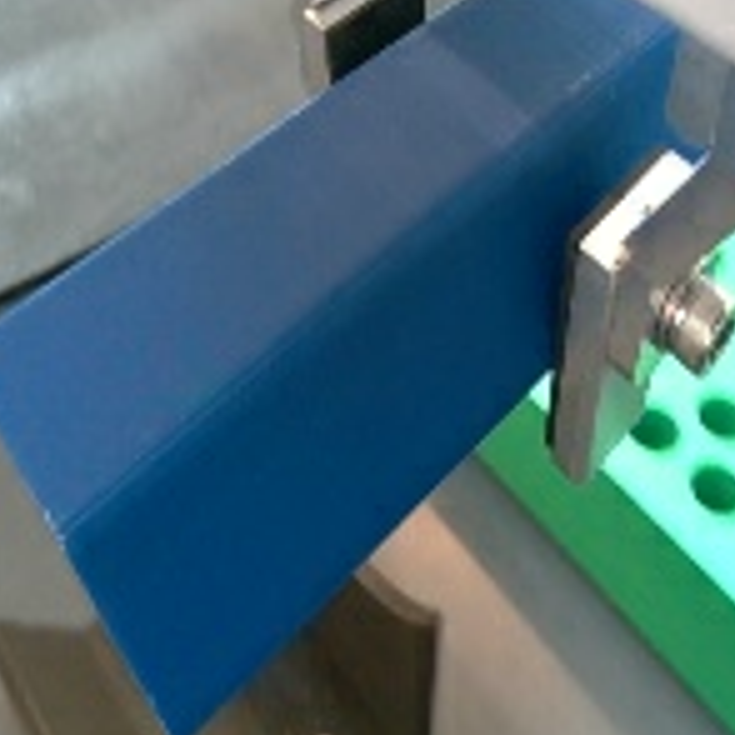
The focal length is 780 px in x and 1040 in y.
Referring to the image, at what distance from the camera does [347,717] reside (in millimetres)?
286

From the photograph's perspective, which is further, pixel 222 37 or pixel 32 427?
pixel 222 37

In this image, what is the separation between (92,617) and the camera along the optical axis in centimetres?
32.2

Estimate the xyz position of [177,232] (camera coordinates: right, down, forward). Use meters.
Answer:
(-0.028, -0.015, 0.120)

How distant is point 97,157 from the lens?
0.452 metres

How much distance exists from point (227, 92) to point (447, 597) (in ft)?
0.923

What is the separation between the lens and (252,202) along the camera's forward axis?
0.122m

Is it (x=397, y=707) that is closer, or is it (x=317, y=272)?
(x=317, y=272)

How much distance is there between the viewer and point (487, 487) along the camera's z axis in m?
0.357

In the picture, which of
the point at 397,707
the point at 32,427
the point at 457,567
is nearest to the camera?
the point at 32,427

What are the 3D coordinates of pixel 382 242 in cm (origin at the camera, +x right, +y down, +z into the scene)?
(0.2, -1.3, 11.5)

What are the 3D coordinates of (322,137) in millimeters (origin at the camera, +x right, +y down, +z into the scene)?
(-7, -28, 130)

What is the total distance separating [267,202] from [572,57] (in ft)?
0.185

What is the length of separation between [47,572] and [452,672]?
0.172m

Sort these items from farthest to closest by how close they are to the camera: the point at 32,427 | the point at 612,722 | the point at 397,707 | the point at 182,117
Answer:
the point at 182,117 → the point at 612,722 → the point at 397,707 → the point at 32,427

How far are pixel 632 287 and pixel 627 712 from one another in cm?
21.4

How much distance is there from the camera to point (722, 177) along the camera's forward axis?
0.110m

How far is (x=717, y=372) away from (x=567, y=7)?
223mm

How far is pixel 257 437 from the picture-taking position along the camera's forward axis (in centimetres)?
10.7

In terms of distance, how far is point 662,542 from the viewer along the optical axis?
0.929ft

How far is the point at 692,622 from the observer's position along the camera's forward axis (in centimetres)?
28.3

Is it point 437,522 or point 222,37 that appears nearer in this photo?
point 437,522

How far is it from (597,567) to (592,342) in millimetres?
213
